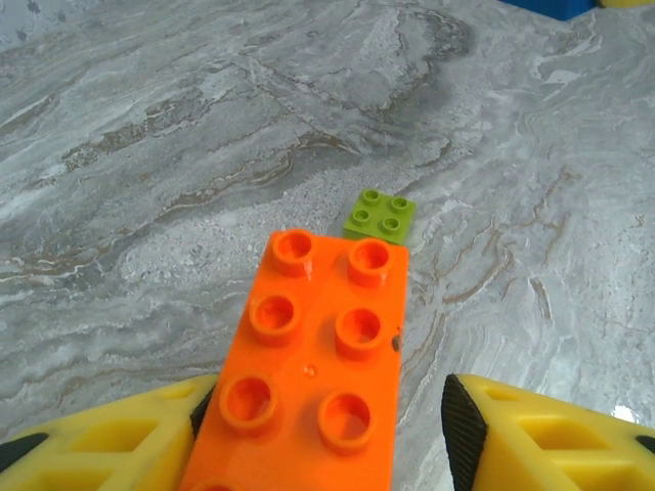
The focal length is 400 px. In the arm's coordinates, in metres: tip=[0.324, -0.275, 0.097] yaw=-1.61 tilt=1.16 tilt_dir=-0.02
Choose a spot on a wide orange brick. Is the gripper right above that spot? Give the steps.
Wide orange brick: at (317, 358)
Where the gripper would land: (338, 397)
Gap right in the image ≈ -0.003 m
Gap up in the image ≈ -0.003 m
Image right, in the arm's axes = (cos(yaw), sin(yaw)) = (cos(-1.61), sin(-1.61)) = (-0.039, -0.999)
Image up, in the arm's axes = (-sin(yaw), cos(yaw)) = (0.999, -0.039)
Move = gap right * image right + gap up * image up = -0.003 * (-0.039, -0.999) + (-0.003) * (0.999, -0.039) = (-0.003, 0.003) m
Target = tip + move = (0.324, -0.275) + (-0.003, 0.003) = (0.321, -0.272) m
Distance to move = sqrt((-0.003)^2 + 0.003^2) = 0.004 m
Lined up (within 0.02 m)? 0.004 < 0.02, so yes
